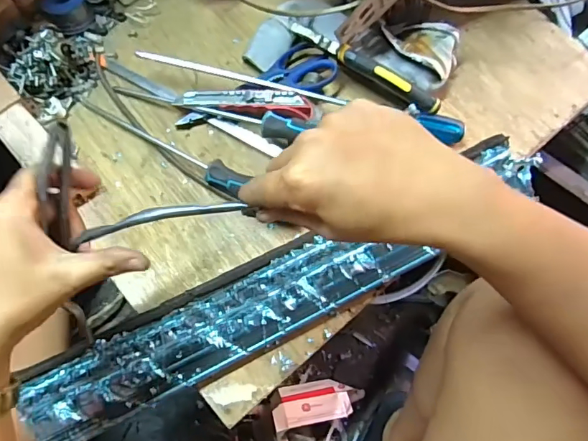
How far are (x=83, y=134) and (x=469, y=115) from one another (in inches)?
18.72

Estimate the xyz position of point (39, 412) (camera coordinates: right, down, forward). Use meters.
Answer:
(-0.235, 0.178, 0.395)

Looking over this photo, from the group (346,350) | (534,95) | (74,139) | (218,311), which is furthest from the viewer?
(346,350)

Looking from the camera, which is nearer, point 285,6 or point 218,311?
point 218,311

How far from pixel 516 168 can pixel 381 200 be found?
0.356 metres

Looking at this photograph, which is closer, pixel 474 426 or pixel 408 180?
pixel 408 180

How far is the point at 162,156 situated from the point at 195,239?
0.113 metres

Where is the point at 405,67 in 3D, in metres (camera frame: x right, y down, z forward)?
(0.136, -0.186, 0.564)

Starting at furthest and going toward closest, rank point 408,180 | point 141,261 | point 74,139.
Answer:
point 74,139 > point 141,261 > point 408,180

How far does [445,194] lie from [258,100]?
331mm

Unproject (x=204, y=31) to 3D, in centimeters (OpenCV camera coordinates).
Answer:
(-11.9, -24.8, 60.3)

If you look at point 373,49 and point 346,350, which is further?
point 346,350

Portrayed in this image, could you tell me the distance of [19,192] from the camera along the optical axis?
279mm

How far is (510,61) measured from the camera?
60.3 centimetres

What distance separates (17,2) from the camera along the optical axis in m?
0.564

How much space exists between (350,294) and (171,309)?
18.4 cm

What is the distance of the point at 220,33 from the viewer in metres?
0.599

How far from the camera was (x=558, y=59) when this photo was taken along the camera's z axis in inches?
23.62

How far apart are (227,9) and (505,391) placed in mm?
551

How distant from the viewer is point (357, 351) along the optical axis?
79.4 centimetres

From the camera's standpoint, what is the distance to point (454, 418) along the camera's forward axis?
393mm

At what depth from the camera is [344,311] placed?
0.478m

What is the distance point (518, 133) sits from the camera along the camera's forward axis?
567 mm
